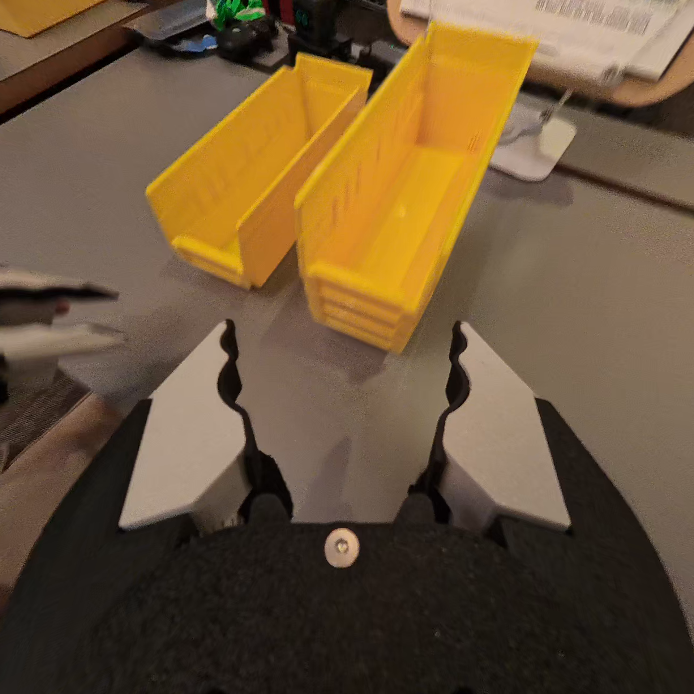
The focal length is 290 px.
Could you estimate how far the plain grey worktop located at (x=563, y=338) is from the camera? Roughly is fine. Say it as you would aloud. thirty-two centimetres
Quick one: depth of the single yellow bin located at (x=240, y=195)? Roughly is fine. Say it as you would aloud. thirty-seven centimetres
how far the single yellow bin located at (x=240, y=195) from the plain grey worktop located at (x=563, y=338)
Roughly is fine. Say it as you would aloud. forty-one centimetres
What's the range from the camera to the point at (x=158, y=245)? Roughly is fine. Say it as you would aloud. thirty-seven centimetres
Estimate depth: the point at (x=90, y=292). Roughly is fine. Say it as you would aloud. twenty-four centimetres
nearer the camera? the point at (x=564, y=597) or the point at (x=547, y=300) the point at (x=564, y=597)
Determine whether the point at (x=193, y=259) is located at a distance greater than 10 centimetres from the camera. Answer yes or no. yes
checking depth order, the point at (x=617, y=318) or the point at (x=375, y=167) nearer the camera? the point at (x=375, y=167)
